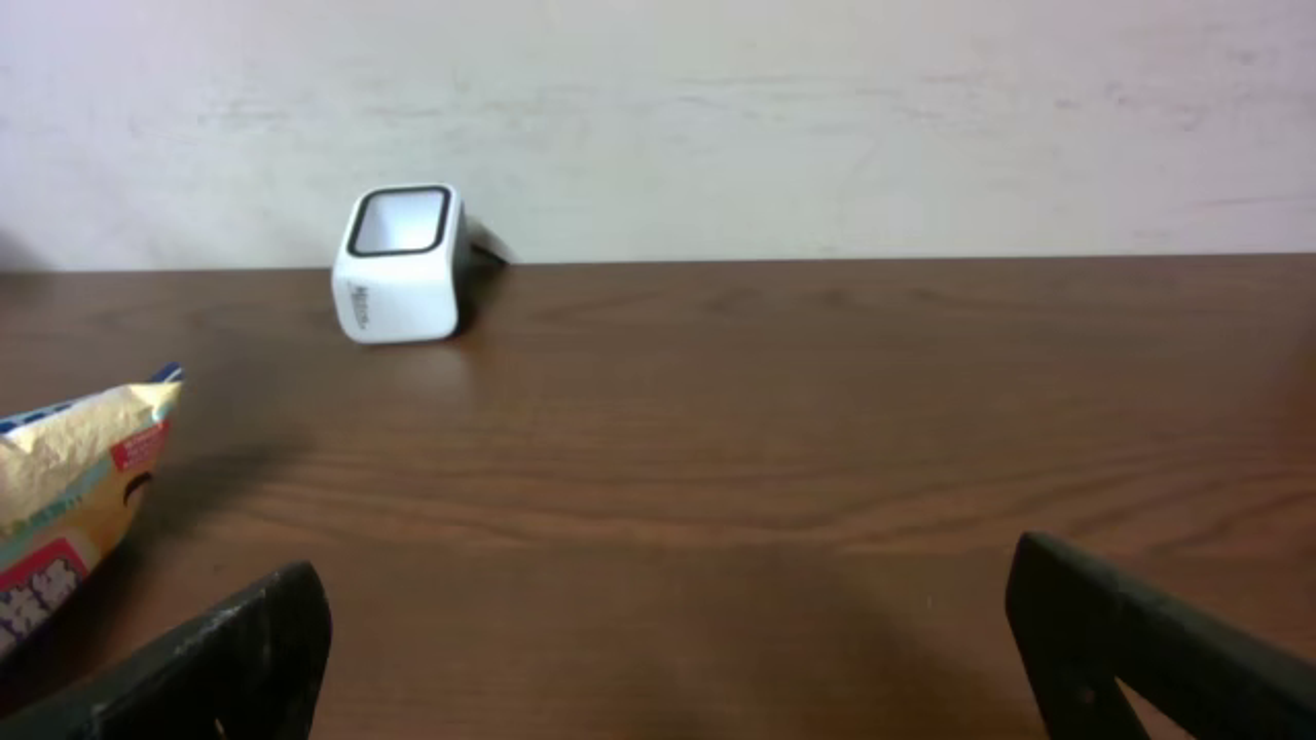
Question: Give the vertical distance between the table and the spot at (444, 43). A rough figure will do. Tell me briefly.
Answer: It's 19cm up.

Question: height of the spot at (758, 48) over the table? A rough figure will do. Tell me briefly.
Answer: It's 17cm up.

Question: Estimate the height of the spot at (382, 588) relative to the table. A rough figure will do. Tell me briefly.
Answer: Its height is 0cm.

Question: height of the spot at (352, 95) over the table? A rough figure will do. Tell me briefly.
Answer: It's 15cm up.

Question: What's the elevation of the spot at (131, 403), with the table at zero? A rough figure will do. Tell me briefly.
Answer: It's 8cm up.

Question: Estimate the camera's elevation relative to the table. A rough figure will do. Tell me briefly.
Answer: It's 24cm up.

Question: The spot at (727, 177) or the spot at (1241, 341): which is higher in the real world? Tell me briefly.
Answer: The spot at (727, 177) is higher.

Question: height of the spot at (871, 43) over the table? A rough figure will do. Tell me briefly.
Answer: It's 18cm up.

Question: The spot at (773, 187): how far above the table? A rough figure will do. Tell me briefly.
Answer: It's 7cm up.

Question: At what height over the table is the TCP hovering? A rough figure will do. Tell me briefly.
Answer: The drop is 16cm.

